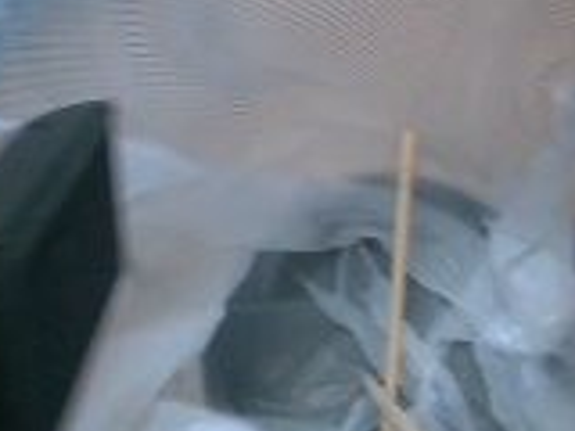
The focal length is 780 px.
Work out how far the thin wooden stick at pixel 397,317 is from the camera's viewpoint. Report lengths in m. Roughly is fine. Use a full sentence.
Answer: The thin wooden stick at pixel 397,317 lies at roughly 0.38 m from the camera.
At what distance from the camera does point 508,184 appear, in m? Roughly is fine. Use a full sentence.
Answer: From the viewpoint of this photo, point 508,184 is 0.36 m away.
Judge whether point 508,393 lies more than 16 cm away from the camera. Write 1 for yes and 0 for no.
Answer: 1
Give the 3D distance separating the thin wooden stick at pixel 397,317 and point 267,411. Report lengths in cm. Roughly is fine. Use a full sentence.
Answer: From the thin wooden stick at pixel 397,317 to point 267,411 it is 8 cm.
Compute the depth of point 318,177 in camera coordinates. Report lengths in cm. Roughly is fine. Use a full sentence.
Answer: In this image, the depth of point 318,177 is roughly 37 cm.
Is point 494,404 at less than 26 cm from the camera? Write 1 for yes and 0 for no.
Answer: 0
